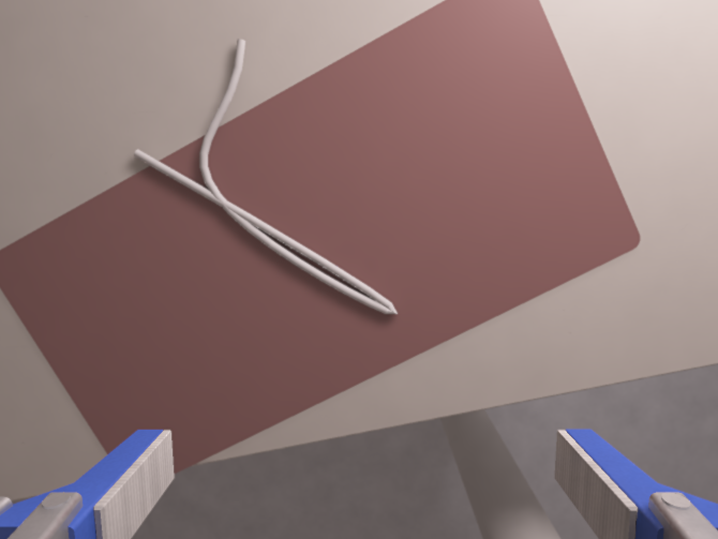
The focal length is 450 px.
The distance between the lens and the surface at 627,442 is 109.8 centimetres.
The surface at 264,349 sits 39.7 centimetres from the camera.
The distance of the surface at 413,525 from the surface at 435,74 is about 111.7 centimetres.
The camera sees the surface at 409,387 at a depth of 40.1 centimetres.
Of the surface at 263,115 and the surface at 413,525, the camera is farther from the surface at 413,525.
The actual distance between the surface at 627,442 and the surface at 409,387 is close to 97.6 centimetres.
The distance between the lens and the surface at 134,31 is 36.3 centimetres.
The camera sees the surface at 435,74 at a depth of 36.4 centimetres.
